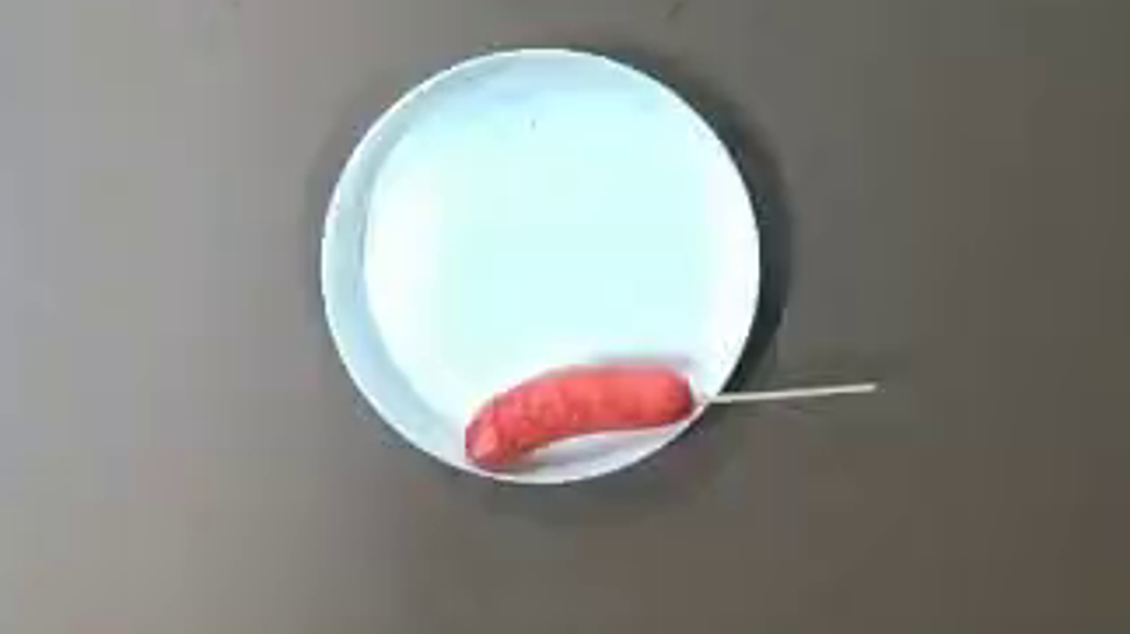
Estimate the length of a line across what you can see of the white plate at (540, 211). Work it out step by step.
Real span: about 18.5 cm
Edges: (326, 316), (740, 174)
Span in pixels = sqrt((740 - 326)^2 + (316 - 174)^2) = 438 px
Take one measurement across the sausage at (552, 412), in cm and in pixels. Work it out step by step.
Real span: about 9.4 cm
Edges: (466, 435), (683, 380)
Span in pixels = sqrt((683 - 466)^2 + (435 - 380)^2) = 224 px
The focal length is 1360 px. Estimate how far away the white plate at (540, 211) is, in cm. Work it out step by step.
Distance from the camera = focal length * real span / span in pixels = 1360 * 18.5 / 438 = 57.4 cm
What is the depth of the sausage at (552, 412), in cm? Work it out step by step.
Distance from the camera = focal length * real span / span in pixels = 1360 * 9.4 / 224 = 57.1 cm
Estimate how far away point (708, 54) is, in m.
0.57
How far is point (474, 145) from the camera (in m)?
0.58
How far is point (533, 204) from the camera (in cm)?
58.0
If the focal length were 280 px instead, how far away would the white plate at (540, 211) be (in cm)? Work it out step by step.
Distance from the camera = focal length * real span / span in pixels = 280 * 18.5 / 438 = 11.8 cm
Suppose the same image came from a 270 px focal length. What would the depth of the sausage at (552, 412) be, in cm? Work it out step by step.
Distance from the camera = focal length * real span / span in pixels = 270 * 9.4 / 224 = 11.3 cm
